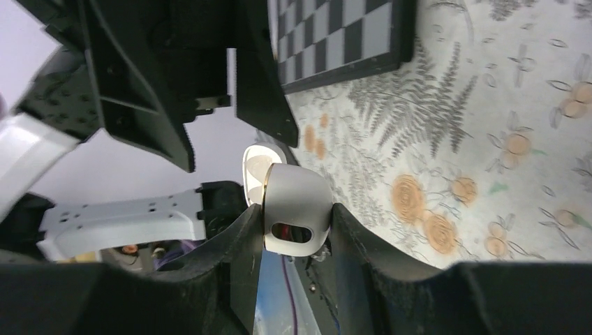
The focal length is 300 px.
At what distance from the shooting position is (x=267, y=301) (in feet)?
2.29

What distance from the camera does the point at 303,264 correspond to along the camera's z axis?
470 millimetres

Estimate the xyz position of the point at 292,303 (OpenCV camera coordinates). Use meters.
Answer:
(-0.012, 0.236, 0.537)

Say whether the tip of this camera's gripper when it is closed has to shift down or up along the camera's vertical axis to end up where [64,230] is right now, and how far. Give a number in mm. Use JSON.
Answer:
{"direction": "down", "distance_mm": 57}

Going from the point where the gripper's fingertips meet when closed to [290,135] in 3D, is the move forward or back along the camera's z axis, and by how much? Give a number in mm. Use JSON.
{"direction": "forward", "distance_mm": 39}

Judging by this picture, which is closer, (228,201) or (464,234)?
(464,234)

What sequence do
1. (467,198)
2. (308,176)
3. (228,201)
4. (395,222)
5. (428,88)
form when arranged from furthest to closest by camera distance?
(228,201) → (395,222) → (428,88) → (467,198) → (308,176)

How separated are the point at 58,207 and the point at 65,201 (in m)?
0.35

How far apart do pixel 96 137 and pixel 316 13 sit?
0.55 meters

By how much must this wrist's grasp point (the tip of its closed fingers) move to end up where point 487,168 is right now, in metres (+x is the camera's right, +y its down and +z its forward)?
(0.114, -0.020, 0.030)

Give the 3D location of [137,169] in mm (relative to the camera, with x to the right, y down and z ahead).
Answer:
(-381, -2, 710)

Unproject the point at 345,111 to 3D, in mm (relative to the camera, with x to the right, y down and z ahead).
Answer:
(52, -66, 336)

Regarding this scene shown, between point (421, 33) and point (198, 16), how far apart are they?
0.16 meters

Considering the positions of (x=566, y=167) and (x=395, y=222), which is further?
(x=395, y=222)

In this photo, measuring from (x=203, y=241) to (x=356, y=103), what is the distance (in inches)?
11.32

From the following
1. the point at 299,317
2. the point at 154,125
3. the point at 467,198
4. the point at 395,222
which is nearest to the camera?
the point at 154,125

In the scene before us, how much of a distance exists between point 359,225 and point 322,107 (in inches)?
11.93

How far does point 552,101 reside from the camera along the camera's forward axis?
146 millimetres

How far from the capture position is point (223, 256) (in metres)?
0.08

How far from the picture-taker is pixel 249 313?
0.336 feet

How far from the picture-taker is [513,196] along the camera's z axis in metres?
0.17

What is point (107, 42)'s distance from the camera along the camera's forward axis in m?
0.16

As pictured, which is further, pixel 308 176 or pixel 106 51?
pixel 106 51

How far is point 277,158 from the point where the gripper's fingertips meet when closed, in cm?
2.7

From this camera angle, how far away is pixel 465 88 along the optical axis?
19.1cm

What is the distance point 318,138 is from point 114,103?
268mm

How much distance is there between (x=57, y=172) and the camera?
645 mm
